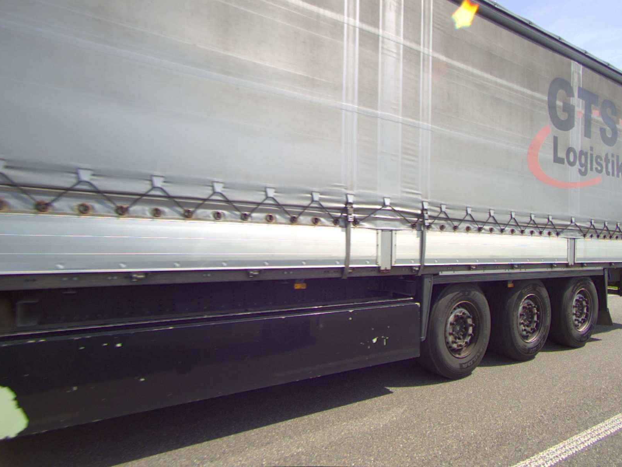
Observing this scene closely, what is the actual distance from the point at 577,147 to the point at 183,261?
5430 millimetres

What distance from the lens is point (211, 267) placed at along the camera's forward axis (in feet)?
9.22

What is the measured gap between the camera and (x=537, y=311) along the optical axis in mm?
5113

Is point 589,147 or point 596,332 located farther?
point 596,332

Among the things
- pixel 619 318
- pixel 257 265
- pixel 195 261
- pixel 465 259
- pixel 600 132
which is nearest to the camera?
pixel 195 261

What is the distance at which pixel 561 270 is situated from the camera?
4.80 meters

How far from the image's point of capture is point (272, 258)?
9.51 feet

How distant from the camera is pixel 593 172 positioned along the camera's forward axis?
5.59m

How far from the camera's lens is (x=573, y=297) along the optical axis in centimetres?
546

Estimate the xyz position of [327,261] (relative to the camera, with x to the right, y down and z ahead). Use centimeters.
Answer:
(13, 23, 318)

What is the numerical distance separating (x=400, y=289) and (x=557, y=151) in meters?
2.88

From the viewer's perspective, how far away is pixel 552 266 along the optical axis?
4880 mm

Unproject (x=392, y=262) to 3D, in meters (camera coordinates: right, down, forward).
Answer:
(0.76, 0.26, 3.61)

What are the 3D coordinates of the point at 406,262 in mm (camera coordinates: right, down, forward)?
(929, 272, 3749)

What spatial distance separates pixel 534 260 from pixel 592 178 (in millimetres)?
1743

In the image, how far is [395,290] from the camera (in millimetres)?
4228

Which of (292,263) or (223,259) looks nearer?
(223,259)

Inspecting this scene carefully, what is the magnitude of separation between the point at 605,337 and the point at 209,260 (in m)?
6.38

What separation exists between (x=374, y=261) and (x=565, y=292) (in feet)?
12.1

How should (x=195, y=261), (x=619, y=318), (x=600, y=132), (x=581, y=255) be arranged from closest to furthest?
1. (x=195, y=261)
2. (x=581, y=255)
3. (x=600, y=132)
4. (x=619, y=318)

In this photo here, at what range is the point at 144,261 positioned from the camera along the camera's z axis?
8.07 ft

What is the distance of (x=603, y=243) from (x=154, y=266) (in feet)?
20.9
